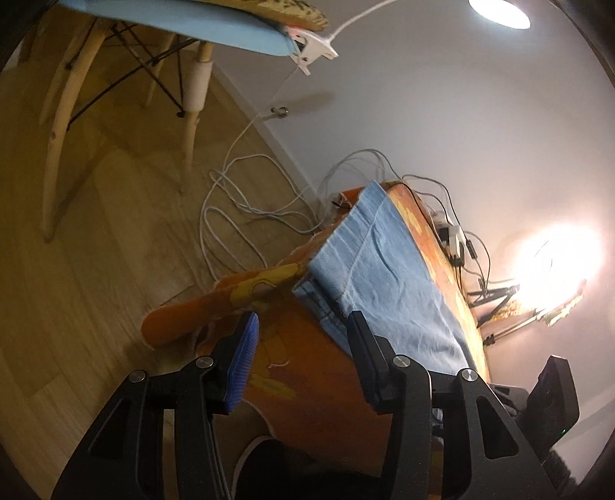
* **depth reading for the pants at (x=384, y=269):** 22 cm
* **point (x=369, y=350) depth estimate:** 8 cm
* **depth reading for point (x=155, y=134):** 52 cm
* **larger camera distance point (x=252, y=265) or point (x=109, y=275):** Point (x=252, y=265)
